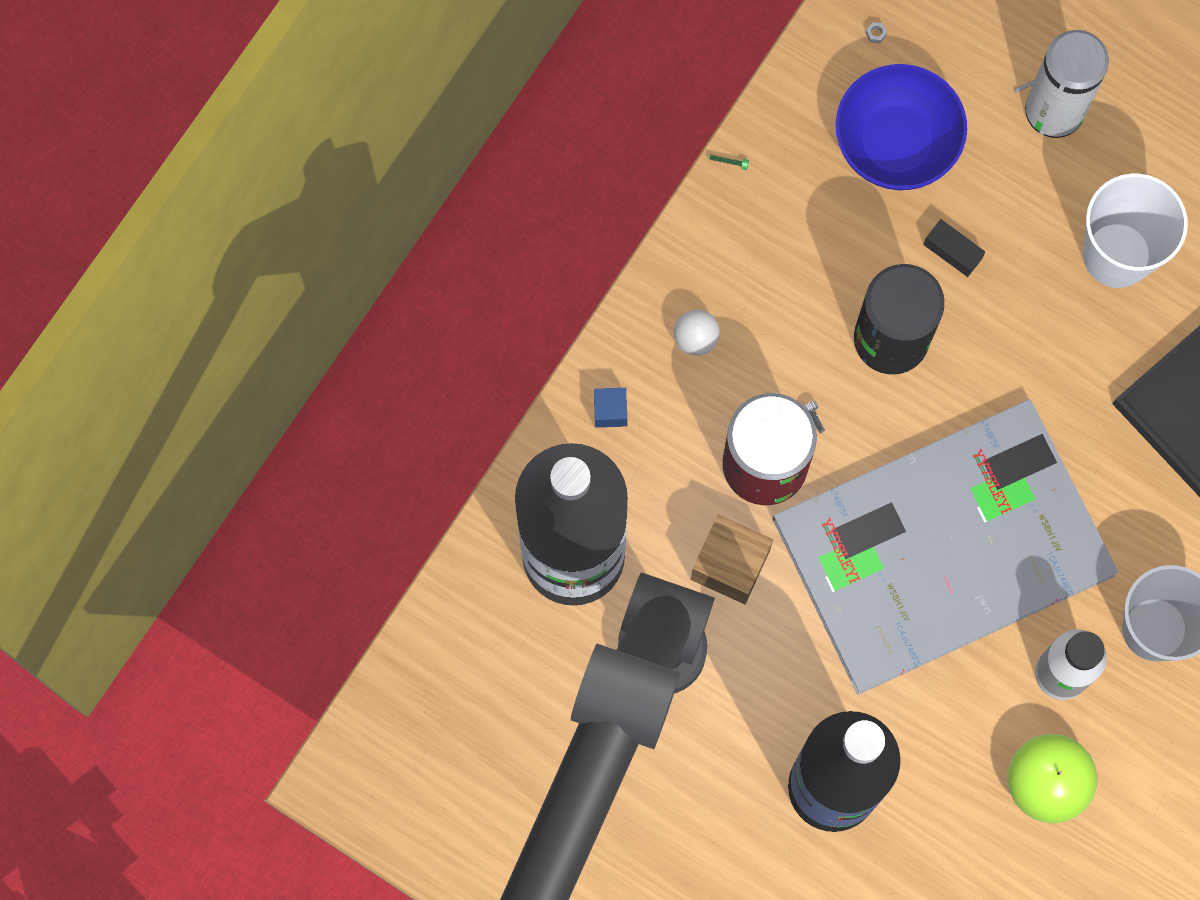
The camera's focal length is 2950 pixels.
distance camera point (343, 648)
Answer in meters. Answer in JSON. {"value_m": 3.17}
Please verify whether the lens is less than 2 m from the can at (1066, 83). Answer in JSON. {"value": false}
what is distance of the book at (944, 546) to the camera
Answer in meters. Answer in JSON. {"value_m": 2.51}
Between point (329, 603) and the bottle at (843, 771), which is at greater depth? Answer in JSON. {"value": "point (329, 603)"}
